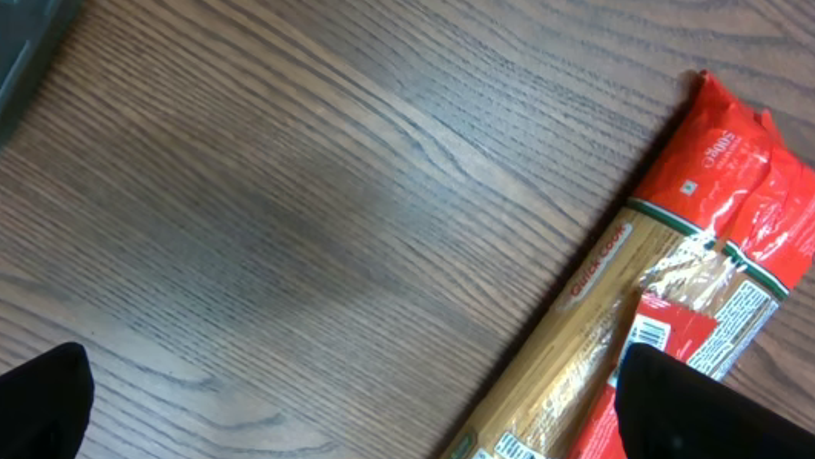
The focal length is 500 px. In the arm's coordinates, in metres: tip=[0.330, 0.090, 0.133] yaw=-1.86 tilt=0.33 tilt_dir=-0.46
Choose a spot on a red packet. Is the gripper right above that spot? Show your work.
Red packet: pixel (671, 329)
Where the gripper would land: (328, 225)
Error right in the picture ≈ 0.143 m
Error up in the picture ≈ -0.035 m
Picture right, in the arm's axes = (cos(yaw), sin(yaw)) = (cos(-1.86), sin(-1.86)) = (-0.285, -0.958)
Picture up, in the arm's axes = (-sin(yaw), cos(yaw)) = (0.958, -0.285)
Move = error right * picture right + error up * picture up = 0.143 * (-0.285, -0.958) + (-0.035) * (0.958, -0.285) = (-0.074, -0.127) m
New position = tip + move = (0.330, 0.090) + (-0.074, -0.127) = (0.256, -0.037) m
Distance to move = sqrt((-0.074)^2 + (-0.127)^2) = 0.147 m
Lined up (within 0.02 m)? 0.147 >= 0.02, so no
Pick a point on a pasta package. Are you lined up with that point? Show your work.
Pasta package: pixel (716, 234)
Where the gripper would land: (328, 225)
Error right in the picture ≈ 0.164 m
Error up in the picture ≈ 0.004 m
Picture right, in the arm's axes = (cos(yaw), sin(yaw)) = (cos(-1.86), sin(-1.86)) = (-0.285, -0.958)
Picture up, in the arm's axes = (-sin(yaw), cos(yaw)) = (0.958, -0.285)
Move = error right * picture right + error up * picture up = 0.164 * (-0.285, -0.958) + 0.004 * (0.958, -0.285) = (-0.043, -0.158) m
New position = tip + move = (0.330, 0.090) + (-0.043, -0.158) = (0.287, -0.068) m
Distance to move = sqrt((-0.043)^2 + (-0.158)^2) = 0.164 m
Lined up (within 0.02 m)? 0.164 >= 0.02, so no
